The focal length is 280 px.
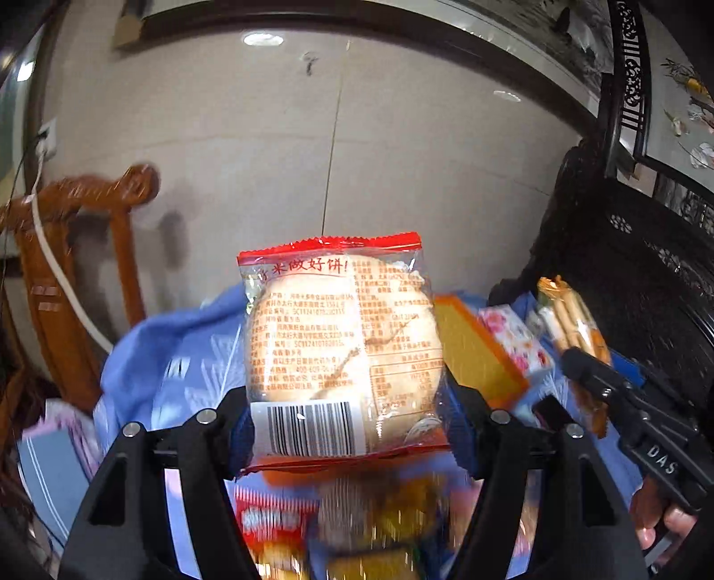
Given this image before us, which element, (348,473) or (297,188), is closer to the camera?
(348,473)

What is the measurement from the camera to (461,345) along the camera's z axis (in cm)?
43.6

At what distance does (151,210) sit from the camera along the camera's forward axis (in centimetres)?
39.9

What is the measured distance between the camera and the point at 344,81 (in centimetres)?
34.4

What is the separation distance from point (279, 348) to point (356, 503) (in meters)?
0.23

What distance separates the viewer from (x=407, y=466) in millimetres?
303

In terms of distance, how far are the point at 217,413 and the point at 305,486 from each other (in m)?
0.25

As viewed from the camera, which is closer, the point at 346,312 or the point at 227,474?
the point at 227,474

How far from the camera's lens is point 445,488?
0.25 meters

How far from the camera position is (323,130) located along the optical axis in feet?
1.28

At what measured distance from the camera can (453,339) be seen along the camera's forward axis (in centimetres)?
45.5

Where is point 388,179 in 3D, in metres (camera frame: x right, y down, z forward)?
(0.062, -0.203, 0.454)

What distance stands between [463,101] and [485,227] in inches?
10.84

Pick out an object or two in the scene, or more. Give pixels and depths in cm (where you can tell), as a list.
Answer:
- orange packet [571,317]
- wooden chair [128,267]: 30.6 cm
- orange box [473,353]: 40.5 cm

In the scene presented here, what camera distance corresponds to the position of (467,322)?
421 millimetres

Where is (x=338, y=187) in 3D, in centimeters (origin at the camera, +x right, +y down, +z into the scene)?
(-2.6, -18.4, 45.0)

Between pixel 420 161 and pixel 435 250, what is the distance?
19.2cm

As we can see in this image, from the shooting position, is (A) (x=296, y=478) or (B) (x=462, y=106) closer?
(A) (x=296, y=478)
